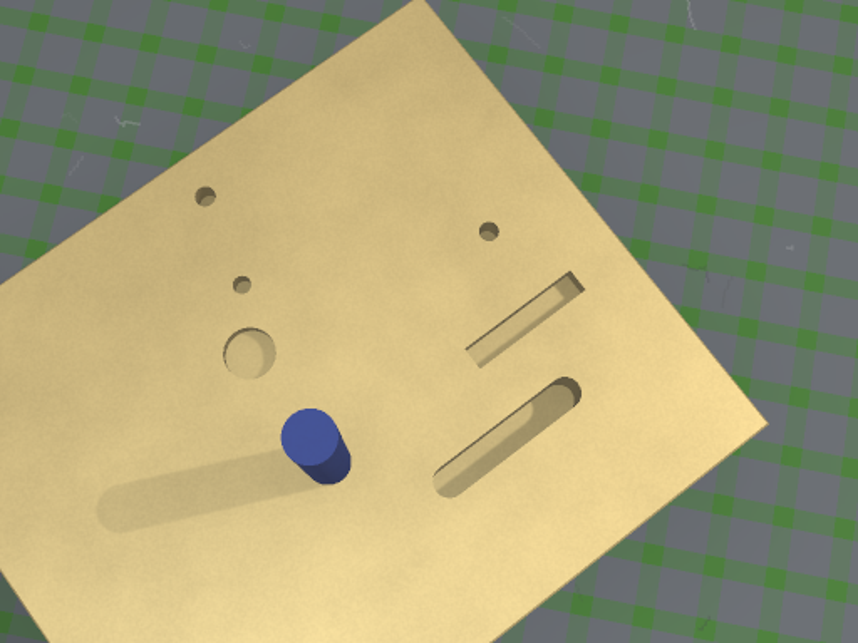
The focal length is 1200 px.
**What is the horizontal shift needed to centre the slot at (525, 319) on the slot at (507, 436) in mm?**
29

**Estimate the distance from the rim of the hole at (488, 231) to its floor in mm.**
8

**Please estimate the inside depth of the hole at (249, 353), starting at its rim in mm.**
4

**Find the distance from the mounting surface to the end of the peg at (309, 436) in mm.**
55

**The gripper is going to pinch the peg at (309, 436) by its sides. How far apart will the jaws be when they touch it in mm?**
11

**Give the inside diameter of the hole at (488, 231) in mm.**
5

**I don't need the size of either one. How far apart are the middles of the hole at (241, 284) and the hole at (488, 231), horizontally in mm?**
62

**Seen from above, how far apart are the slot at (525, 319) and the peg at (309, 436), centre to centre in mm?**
58

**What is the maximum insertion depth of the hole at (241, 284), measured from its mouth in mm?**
6

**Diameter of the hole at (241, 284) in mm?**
5

